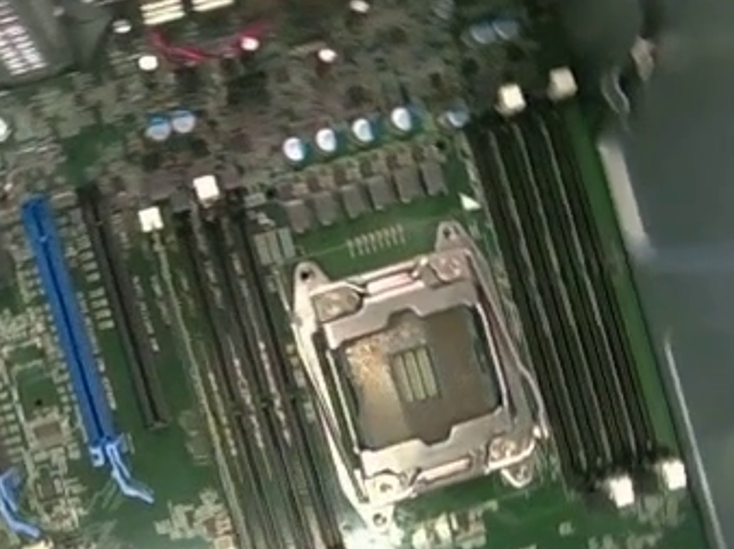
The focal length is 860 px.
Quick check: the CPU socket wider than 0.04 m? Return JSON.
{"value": true}

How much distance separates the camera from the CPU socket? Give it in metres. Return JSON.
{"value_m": 0.320}

